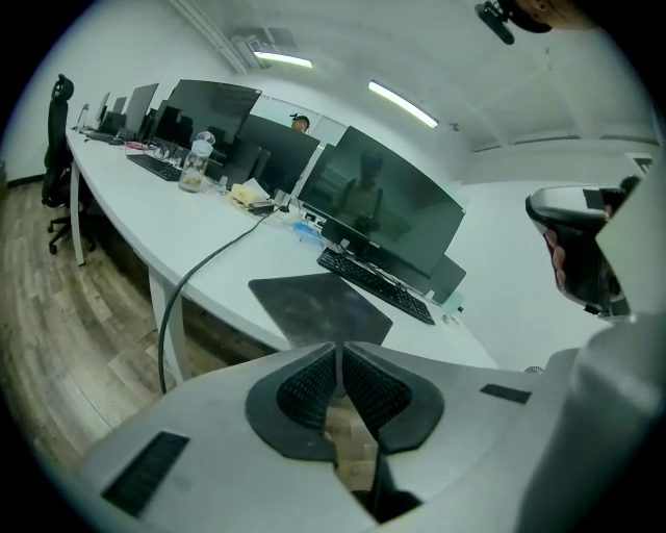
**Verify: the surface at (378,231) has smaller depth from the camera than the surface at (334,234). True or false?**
true

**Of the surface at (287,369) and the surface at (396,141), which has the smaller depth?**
the surface at (287,369)

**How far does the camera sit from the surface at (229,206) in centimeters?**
46.1 centimetres

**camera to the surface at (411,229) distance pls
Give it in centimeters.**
57.2 centimetres

